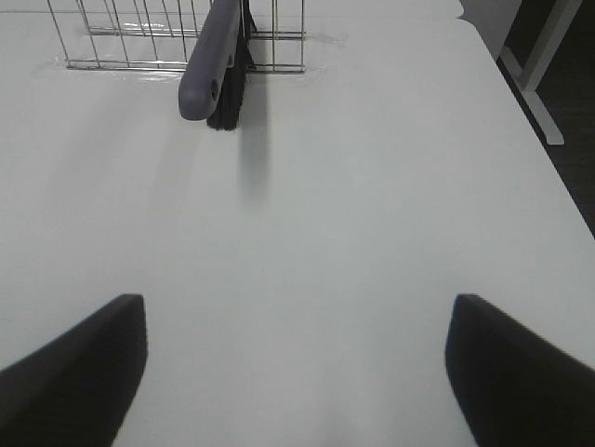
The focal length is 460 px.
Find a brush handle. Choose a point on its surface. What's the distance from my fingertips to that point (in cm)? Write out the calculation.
Where the fingertips would meet: pixel (298, 328), depth ≈ 12.0 cm
Brush handle: pixel (199, 90), depth ≈ 34.8 cm
Ahead = object depth − fingertip depth = 34.8 − 12.0 = 22.8 cm
Right of the fingertips ≈ -7.3 cm
Down from the fingertips ≈ -11.8 cm
Distance = √(ahead² + right² + down²) = √(22.8² + (-7.3)² + (-11.8)²) = 26.7 cm
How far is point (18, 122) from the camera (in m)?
0.516
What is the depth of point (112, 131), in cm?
51.4
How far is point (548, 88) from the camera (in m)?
1.811
